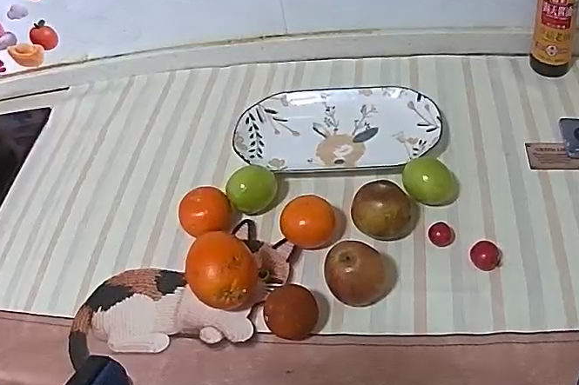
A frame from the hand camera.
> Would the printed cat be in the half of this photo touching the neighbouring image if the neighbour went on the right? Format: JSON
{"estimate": "no"}
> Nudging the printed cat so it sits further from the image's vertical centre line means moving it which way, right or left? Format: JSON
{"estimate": "left"}
